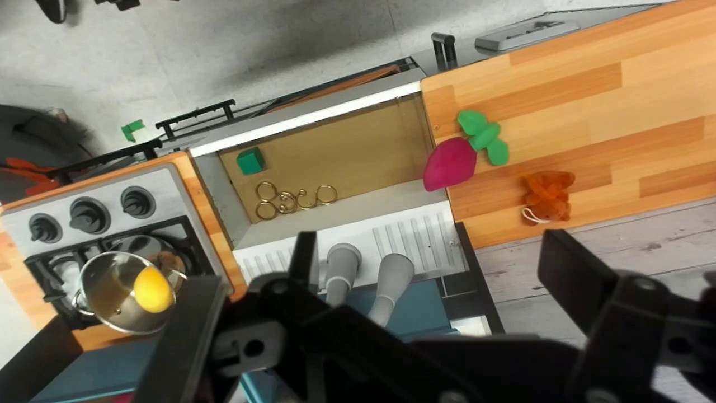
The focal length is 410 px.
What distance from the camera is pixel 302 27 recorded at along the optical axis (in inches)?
40.68

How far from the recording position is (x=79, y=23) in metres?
1.065

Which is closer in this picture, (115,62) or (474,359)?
(474,359)

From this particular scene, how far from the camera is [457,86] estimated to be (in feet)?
1.627

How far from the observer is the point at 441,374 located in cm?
7.5

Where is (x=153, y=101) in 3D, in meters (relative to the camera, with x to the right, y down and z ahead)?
(-0.573, -0.283, 1.149)

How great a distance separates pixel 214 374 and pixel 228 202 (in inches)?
23.74

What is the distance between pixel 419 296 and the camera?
505mm

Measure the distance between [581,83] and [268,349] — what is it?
49.5 cm

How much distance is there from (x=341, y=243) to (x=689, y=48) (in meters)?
0.475

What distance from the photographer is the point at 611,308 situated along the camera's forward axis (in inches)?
3.89

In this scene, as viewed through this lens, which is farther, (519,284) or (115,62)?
(115,62)

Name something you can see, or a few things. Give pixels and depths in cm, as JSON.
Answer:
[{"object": "sink", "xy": [313, 116], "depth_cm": 54.8}, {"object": "green block", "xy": [250, 160], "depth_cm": 63.9}, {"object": "purple toy vegetable", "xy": [450, 164], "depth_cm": 49.1}, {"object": "orange-brown toy", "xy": [548, 194], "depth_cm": 49.2}]

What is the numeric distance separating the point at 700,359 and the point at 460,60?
52.2 cm

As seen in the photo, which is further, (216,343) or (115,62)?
(115,62)

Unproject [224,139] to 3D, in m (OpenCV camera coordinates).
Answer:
(-0.190, -0.089, 0.581)

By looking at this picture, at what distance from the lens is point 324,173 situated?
660 mm

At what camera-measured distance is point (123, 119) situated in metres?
1.177
